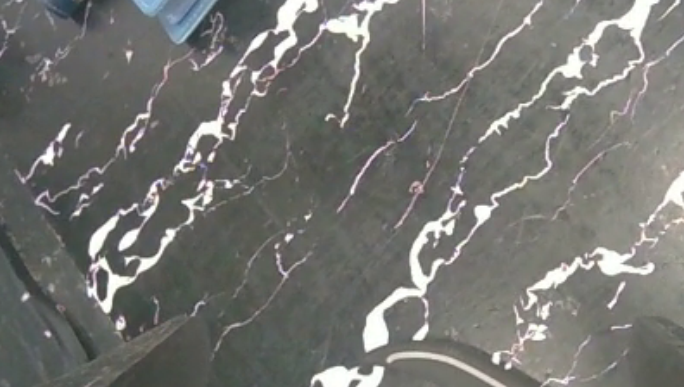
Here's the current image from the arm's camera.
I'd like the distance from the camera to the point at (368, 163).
approximately 0.335 m

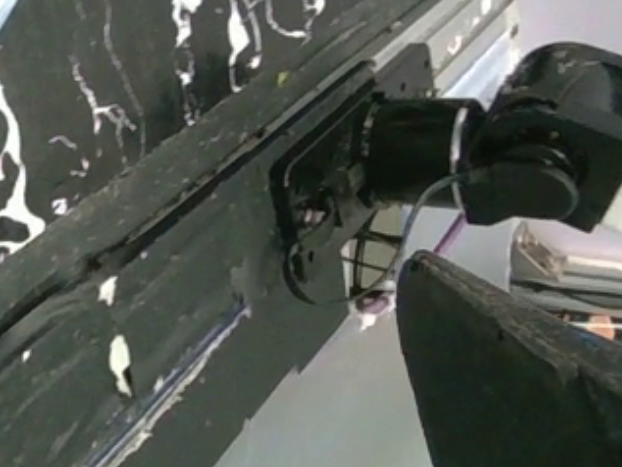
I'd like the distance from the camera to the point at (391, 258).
approximately 0.545 m

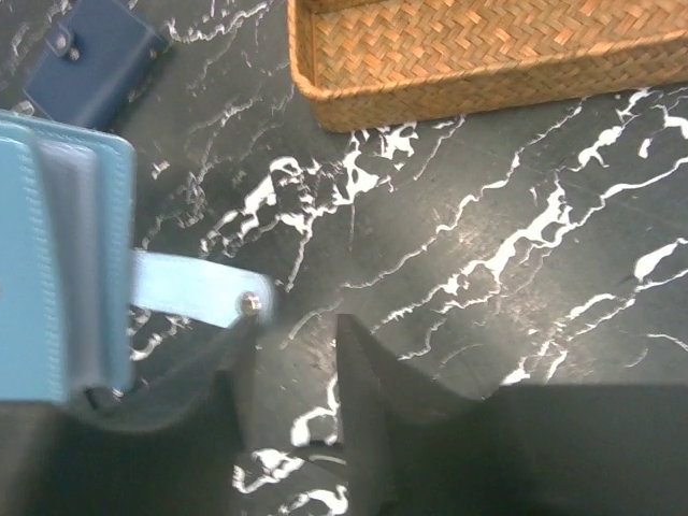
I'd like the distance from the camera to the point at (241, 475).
approximately 0.313 m

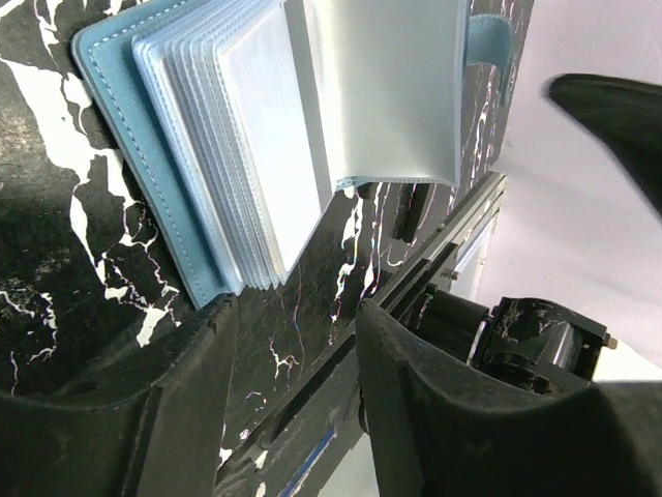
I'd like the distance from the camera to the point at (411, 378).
approximately 0.081 m

